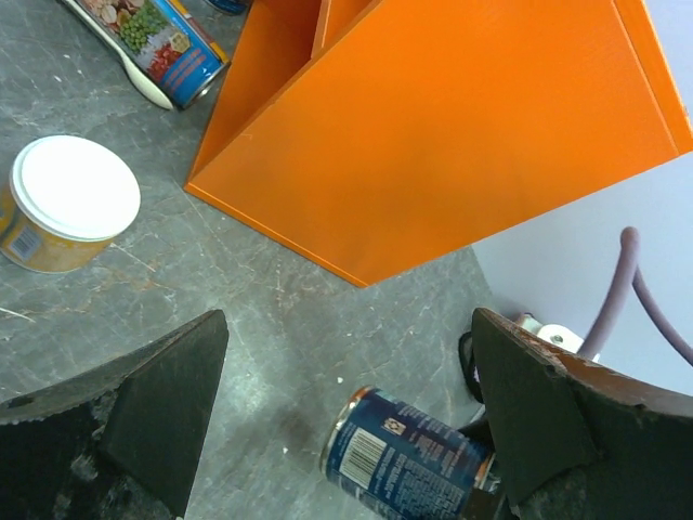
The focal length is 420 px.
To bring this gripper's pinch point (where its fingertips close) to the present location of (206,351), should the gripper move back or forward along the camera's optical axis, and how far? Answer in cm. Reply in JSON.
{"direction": "back", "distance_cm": 2.2}

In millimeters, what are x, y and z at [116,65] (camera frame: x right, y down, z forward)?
(-214, -175, 377)

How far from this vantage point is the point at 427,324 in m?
0.60

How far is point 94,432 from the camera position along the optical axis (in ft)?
0.24

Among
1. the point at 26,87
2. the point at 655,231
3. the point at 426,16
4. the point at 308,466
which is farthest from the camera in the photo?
the point at 655,231

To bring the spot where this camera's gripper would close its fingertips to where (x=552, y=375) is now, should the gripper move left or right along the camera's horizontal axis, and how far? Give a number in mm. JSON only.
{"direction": "right", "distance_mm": 43}

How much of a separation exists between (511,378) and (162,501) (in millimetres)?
90

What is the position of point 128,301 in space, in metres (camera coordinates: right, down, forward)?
(-0.169, 0.032, 0.315)

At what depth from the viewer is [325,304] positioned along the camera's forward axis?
1.536 ft

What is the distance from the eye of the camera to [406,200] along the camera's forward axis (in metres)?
0.38

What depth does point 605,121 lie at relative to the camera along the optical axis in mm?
297

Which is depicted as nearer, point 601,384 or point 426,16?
point 601,384

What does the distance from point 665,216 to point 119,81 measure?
2.521 ft

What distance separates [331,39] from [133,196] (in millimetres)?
162

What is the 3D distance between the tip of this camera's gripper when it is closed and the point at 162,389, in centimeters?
6.7

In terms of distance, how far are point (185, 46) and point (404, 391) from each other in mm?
433

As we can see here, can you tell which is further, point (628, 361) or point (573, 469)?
point (628, 361)

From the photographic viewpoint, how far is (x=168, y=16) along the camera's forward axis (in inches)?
14.03

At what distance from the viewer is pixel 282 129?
32.0 cm

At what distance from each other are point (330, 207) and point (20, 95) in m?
0.25

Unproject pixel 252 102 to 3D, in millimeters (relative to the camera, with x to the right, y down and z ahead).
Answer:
(-114, -177, 476)

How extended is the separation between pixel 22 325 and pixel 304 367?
0.23m

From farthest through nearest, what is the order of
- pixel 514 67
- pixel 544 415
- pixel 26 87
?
pixel 26 87 → pixel 514 67 → pixel 544 415

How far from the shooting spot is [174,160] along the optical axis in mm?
388

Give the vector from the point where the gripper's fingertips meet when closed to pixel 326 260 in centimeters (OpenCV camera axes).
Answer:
(-2.7, -1.8, 32.2)

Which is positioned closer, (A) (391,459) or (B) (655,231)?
(A) (391,459)

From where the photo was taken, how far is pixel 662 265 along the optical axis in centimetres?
68.1
